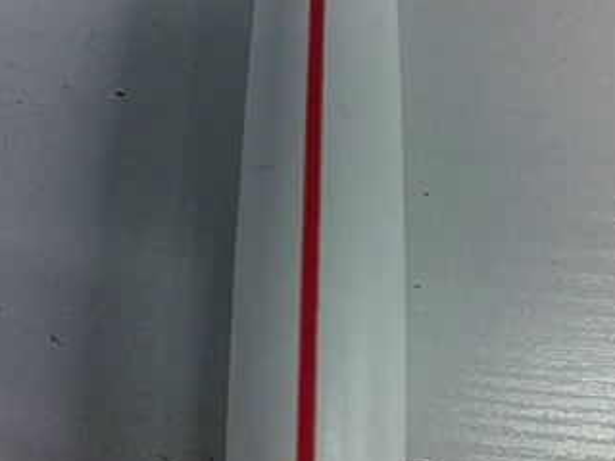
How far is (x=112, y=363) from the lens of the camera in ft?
0.361

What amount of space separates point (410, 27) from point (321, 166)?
0.041 meters

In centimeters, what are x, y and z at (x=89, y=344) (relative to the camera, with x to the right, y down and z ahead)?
(-3.9, 2.1, 11.1)

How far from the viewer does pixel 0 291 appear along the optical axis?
0.381 ft

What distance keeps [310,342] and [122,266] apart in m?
0.042

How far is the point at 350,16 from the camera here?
0.361 ft

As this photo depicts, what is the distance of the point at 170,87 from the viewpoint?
124mm

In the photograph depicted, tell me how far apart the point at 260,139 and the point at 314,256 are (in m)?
0.022

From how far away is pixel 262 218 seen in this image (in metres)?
0.099

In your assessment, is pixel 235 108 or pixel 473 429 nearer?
pixel 473 429

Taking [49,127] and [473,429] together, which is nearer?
[473,429]

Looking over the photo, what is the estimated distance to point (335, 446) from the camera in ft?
0.284

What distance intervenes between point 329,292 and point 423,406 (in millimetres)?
26

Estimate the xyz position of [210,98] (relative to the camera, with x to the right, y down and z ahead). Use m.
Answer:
(-0.019, -0.025, 0.122)

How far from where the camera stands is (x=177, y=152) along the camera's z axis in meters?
0.120

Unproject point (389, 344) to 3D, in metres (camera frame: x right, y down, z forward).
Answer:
(0.012, 0.017, 0.098)

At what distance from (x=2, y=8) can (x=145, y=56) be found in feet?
0.142

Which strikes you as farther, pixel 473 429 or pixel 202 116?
pixel 202 116

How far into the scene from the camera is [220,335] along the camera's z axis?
4.30 inches

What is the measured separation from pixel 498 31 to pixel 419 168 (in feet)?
0.109

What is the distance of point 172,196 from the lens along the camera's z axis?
0.386 feet
